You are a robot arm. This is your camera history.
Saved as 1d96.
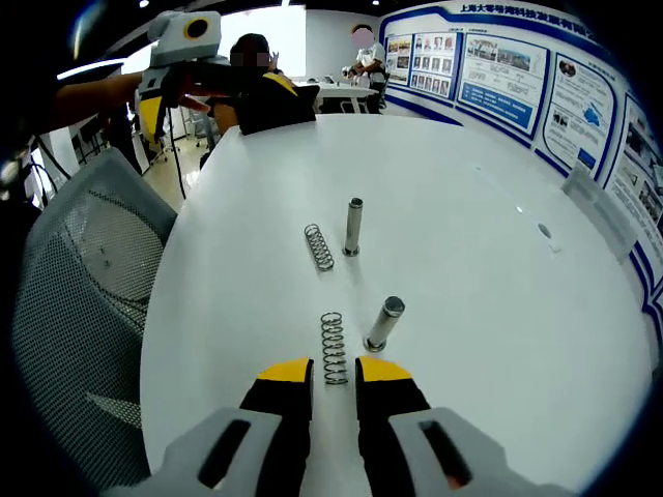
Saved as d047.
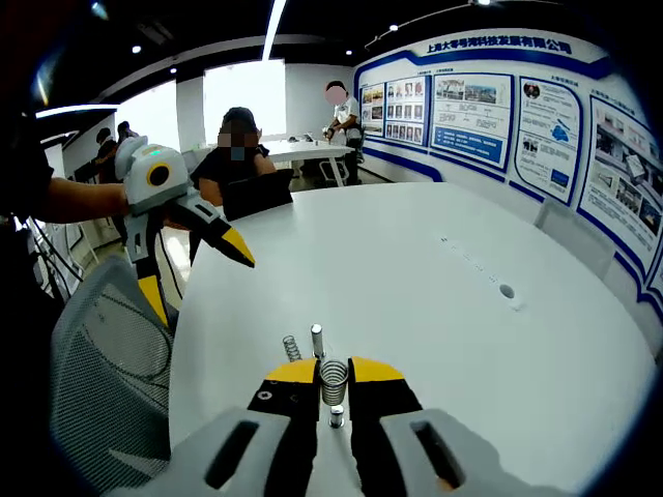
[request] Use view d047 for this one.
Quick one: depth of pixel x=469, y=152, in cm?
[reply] 192.1 cm
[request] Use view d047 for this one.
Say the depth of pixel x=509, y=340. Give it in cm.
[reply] 24.8 cm
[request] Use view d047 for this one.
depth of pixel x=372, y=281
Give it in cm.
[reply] 38.0 cm
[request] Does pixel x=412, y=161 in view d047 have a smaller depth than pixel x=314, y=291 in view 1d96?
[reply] no
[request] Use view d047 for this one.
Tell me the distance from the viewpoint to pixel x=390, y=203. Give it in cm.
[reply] 70.7 cm
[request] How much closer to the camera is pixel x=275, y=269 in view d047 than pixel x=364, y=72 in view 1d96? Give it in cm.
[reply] 151.0 cm
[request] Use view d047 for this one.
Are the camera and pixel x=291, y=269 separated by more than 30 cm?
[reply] yes
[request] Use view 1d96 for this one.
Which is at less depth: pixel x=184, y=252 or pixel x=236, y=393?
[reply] pixel x=236, y=393
